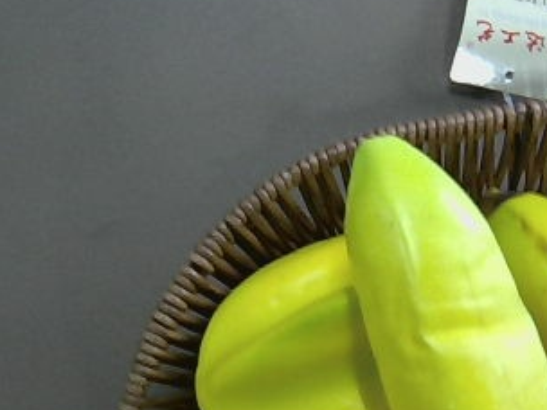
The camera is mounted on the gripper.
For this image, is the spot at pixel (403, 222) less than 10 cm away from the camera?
no

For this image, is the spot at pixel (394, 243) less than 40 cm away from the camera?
yes

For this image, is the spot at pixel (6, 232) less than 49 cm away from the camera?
yes

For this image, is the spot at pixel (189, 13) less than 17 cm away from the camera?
no

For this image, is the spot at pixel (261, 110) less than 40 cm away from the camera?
yes

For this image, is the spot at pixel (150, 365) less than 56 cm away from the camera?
yes

